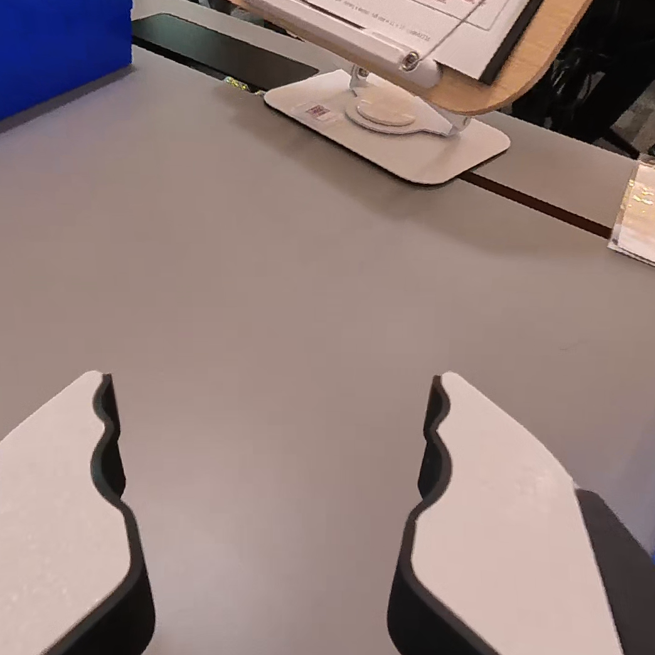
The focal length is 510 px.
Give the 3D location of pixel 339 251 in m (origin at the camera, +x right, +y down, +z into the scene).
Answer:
(0.006, -0.052, 0.395)

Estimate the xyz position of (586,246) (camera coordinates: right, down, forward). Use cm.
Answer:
(20.8, -5.9, 45.5)

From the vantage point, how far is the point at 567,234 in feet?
1.520

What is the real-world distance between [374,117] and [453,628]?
21.29 inches

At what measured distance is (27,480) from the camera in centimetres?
8.0

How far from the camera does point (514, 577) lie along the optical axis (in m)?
0.071

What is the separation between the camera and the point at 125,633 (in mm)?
63

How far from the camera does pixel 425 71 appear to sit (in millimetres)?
390

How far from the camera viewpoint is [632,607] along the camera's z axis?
68 mm

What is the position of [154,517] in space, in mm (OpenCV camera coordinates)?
(-81, 90, 218)

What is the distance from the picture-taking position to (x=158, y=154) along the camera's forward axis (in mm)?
459

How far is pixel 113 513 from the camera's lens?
0.245ft

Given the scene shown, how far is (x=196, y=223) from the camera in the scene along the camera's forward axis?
39.4 cm
